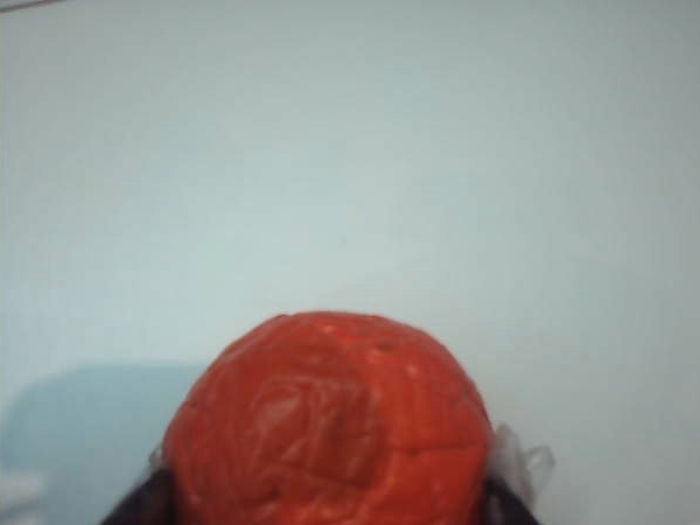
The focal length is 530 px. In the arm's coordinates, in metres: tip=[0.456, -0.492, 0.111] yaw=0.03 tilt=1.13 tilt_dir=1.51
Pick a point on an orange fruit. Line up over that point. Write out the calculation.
Orange fruit: at (327, 438)
Going straight down, the gripper lands at: (323, 493)
Gap right in the picture ≈ -0.003 m
Gap up in the picture ≈ 0.003 m
Picture right, in the arm's axes = (cos(yaw), sin(yaw)) = (cos(0.03), sin(0.03)) = (1.000, 0.030)
Picture up, in the arm's axes = (-sin(yaw), cos(yaw)) = (-0.030, 1.000)
Move = gap right × picture right + gap up × picture up = -0.003 × (1.000, 0.030) + 0.003 × (-0.030, 1.000) = (-0.003, 0.003) m
New position = tip + move = (0.456, -0.492) + (-0.003, 0.003) = (0.453, -0.489) m
Length of the move = √((-0.003)² + 0.003²) = 0.004 m
Lined up before the move (within 0.02 m)? 0.004 < 0.02, so yes
